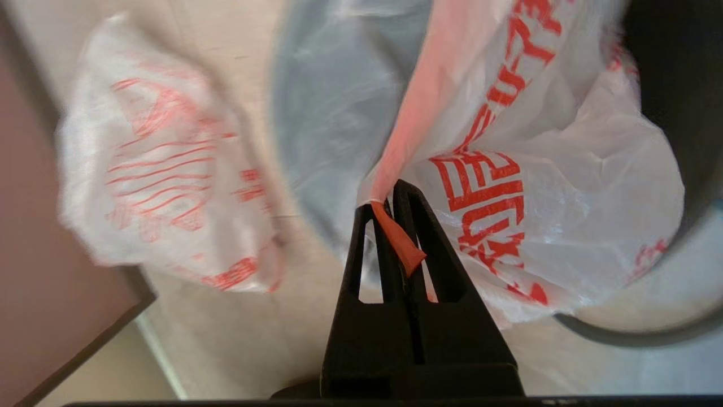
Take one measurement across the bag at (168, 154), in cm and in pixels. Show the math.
Real size ~ 24.5 cm
Edge pixels: (61, 158), (249, 151)
Size in pixels = sqrt((249 - 61)**2 + (158 - 151)**2) = 188 px
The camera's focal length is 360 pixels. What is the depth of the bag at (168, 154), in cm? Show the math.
Distance from the camera = focal length * real size / size in pixels = 360 * 24.5 / 188 = 46.9 cm
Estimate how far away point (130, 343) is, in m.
0.794
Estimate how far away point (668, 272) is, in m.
0.460
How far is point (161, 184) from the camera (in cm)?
44.4
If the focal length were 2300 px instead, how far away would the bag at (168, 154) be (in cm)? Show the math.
Distance from the camera = focal length * real size / size in pixels = 2300 * 24.5 / 188 = 299.7 cm
